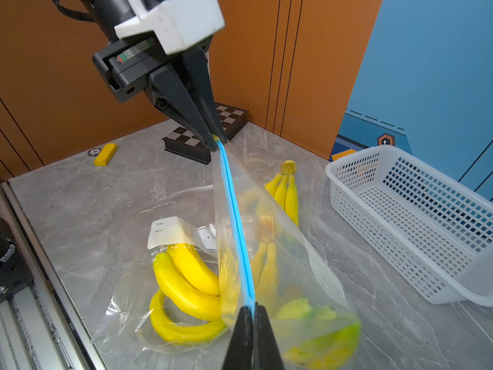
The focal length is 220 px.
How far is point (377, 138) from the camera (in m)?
0.629
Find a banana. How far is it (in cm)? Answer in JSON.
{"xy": [199, 304], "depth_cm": 31.1}
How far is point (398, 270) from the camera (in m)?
0.445
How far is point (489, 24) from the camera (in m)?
0.409
